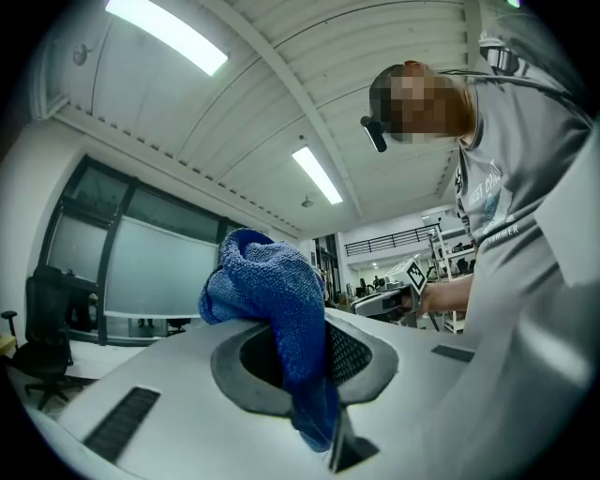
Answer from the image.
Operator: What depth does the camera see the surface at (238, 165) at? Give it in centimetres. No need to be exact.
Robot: 186 cm
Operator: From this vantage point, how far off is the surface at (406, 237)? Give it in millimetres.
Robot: 6842 mm
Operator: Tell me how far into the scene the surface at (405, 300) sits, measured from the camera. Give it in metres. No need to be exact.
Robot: 0.24 m
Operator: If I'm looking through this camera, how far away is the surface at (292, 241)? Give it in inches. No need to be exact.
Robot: 159 in
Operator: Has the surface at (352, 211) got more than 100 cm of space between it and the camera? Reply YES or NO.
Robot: YES
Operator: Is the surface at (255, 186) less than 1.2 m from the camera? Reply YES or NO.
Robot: NO
